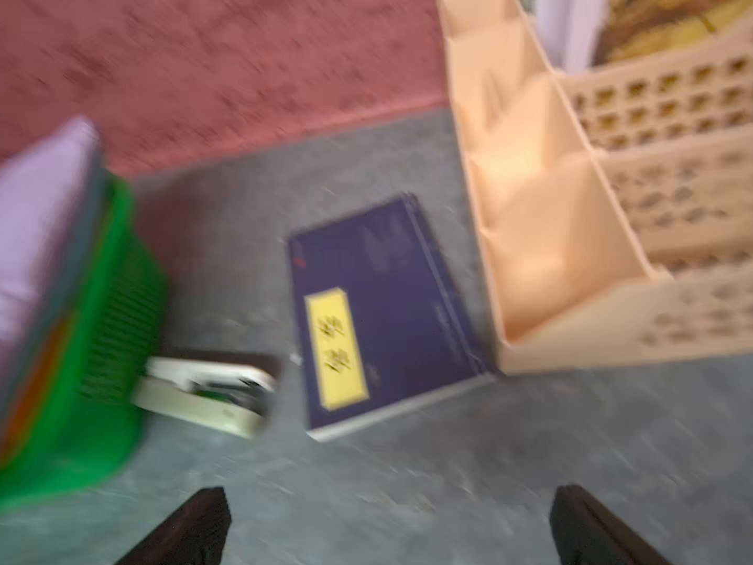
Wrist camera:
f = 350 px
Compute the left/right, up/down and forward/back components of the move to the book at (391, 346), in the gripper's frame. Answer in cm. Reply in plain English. The hand-frame displacement from the fingertips to the book at (391, 346) is 0.4 cm to the right, 5.4 cm down and 16.6 cm forward.
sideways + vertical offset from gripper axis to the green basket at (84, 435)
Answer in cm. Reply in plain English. In the end effector's frame, pointing the fingers straight at the green basket at (84, 435) calls for a shift of 19.2 cm to the left and 7.8 cm down.
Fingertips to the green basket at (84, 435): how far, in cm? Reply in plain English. Measured from the fingertips, the green basket is 23.1 cm away.
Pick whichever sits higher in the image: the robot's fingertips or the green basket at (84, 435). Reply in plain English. In the image, the green basket at (84, 435) appears higher than the robot's fingertips.
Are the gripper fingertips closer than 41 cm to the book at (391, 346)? yes
